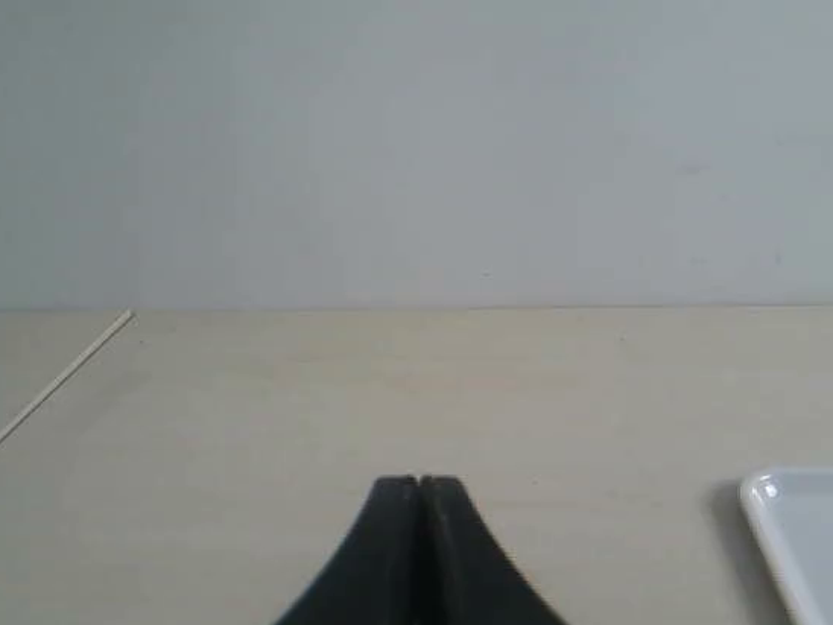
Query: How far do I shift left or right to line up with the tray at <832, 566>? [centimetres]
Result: 21.5 right
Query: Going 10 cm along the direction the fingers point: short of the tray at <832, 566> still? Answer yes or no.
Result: Yes
